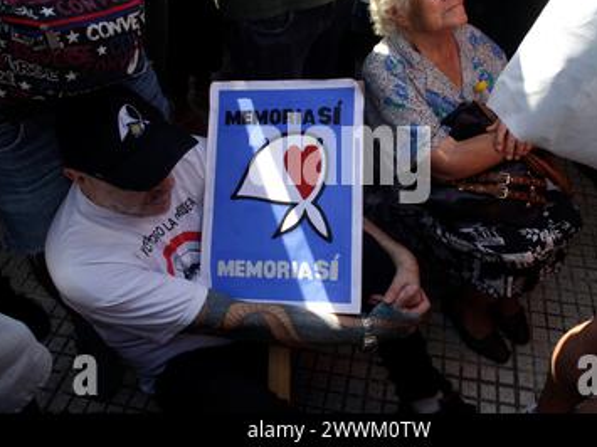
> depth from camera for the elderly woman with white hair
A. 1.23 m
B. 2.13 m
B
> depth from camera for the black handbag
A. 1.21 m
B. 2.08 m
B
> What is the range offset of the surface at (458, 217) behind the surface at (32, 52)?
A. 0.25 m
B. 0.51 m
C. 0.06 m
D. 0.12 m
B
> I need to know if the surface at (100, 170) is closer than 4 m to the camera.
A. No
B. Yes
B
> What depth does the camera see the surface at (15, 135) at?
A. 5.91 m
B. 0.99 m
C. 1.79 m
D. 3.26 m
C
